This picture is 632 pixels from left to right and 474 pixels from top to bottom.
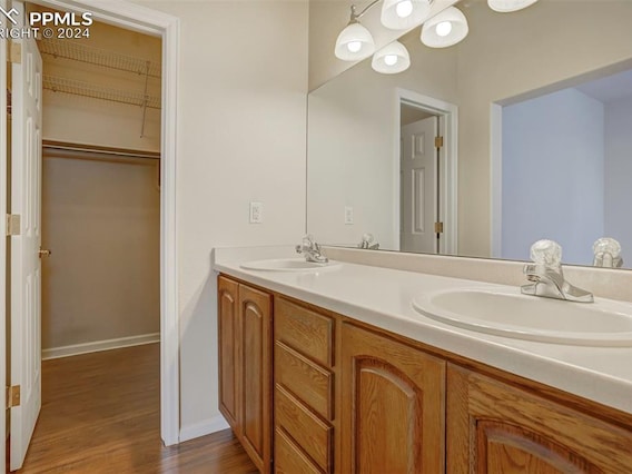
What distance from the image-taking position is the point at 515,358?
51cm

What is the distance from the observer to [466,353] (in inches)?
22.8

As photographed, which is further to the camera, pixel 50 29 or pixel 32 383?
pixel 50 29

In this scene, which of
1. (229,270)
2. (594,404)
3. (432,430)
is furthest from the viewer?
(229,270)

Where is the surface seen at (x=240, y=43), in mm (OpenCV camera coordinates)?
(-411, -1052, 1872)

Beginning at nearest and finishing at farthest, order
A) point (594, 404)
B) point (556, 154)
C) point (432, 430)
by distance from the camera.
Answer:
point (594, 404) < point (432, 430) < point (556, 154)

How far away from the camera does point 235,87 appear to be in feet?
6.08

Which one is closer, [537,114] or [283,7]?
[537,114]

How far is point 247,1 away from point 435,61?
1142mm

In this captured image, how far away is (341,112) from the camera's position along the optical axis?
6.42ft

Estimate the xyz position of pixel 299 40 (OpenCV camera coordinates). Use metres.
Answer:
(-0.10, -1.19, 2.09)

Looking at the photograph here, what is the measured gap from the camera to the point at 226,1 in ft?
5.93

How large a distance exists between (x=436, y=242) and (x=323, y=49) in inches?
52.8

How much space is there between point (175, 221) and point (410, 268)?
1124 millimetres

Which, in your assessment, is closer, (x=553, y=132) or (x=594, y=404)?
(x=594, y=404)

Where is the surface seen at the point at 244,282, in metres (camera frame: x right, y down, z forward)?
(-0.30, 0.19, 1.45)

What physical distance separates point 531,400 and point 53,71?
128 inches

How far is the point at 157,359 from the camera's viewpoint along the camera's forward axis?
8.80 feet

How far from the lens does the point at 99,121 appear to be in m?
2.62

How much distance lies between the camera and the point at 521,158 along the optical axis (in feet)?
3.75

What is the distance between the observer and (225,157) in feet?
5.97

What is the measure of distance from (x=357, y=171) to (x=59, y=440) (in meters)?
2.01

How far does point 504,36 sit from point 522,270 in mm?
789
